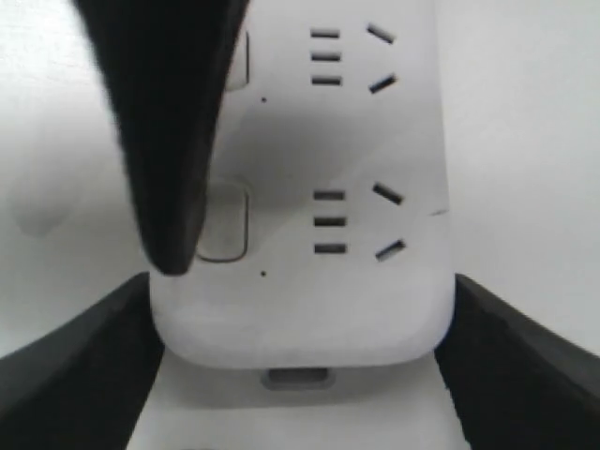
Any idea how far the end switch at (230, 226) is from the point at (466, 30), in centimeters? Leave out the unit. 10.6
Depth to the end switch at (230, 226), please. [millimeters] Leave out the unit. 101
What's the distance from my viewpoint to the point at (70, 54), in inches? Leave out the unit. 5.4
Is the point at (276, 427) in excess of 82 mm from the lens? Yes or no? yes
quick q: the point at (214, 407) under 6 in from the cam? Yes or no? yes
